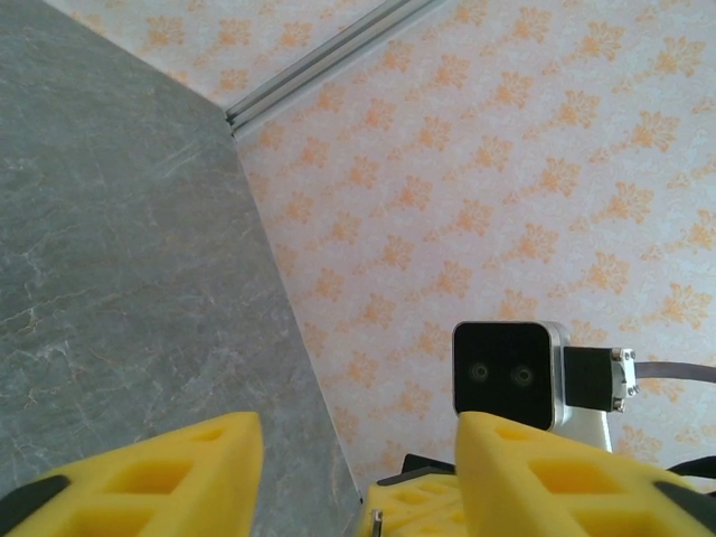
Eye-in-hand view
Is the spot at pixel (323, 341) at a shallower depth than the spot at pixel (668, 316)?
No
depth from camera for the spot at pixel (109, 391)
Roughly is fine.
34 cm
Tell me the distance from the camera to the spot at pixel (238, 91). Roughly is fine.
74 cm
Quick one: the spot at pixel (66, 297) or the spot at pixel (370, 473), which is farther out from the camera?
The spot at pixel (370, 473)
what is distance of the spot at pixel (336, 344) to the camera
Roughly is fine.
70 cm
